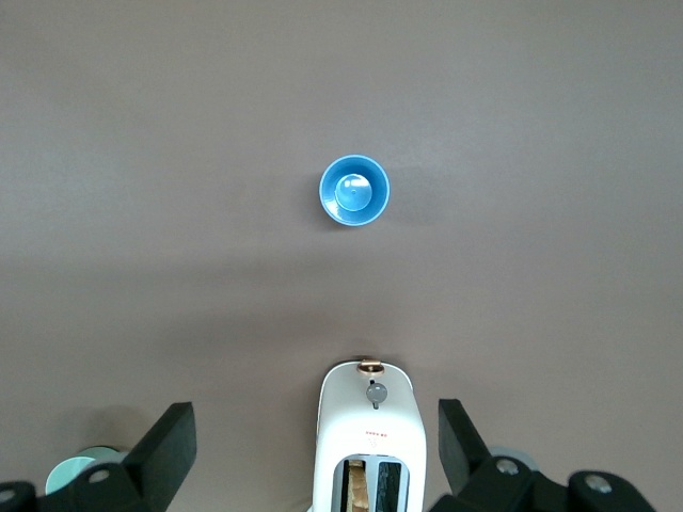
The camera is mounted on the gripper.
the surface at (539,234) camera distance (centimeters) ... 59
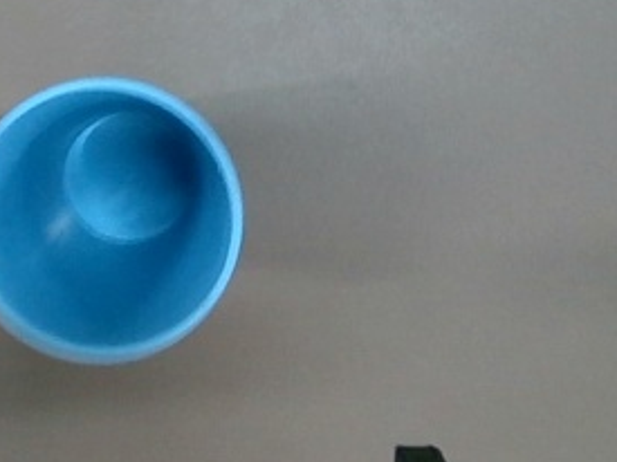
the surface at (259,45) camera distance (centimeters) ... 34
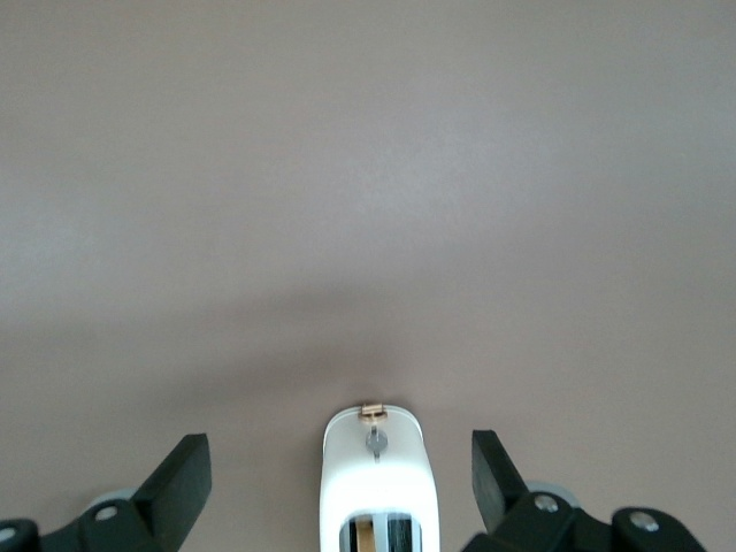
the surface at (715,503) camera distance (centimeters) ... 64
